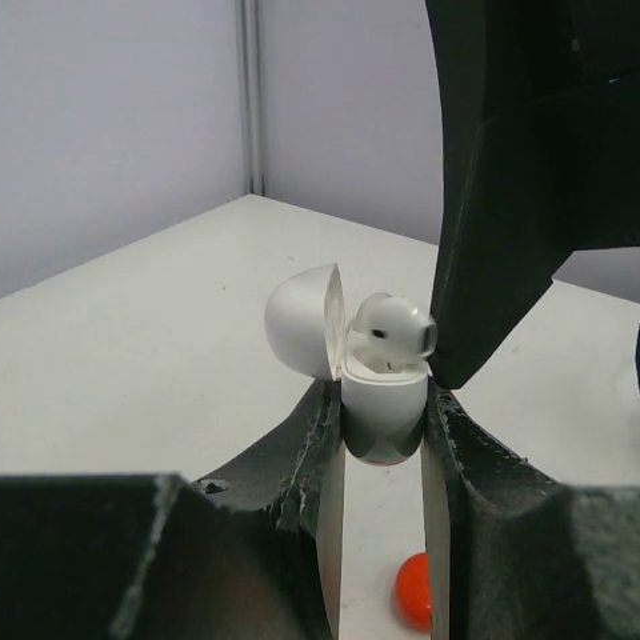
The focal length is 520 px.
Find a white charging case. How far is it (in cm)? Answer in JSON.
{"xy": [383, 400], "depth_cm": 11.4}
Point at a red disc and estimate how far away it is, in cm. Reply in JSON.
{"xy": [410, 583], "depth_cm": 32.9}
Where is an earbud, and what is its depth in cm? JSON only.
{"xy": [399, 330], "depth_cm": 11.8}
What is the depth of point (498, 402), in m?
0.511
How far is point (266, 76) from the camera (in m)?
0.851
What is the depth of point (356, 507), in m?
0.394
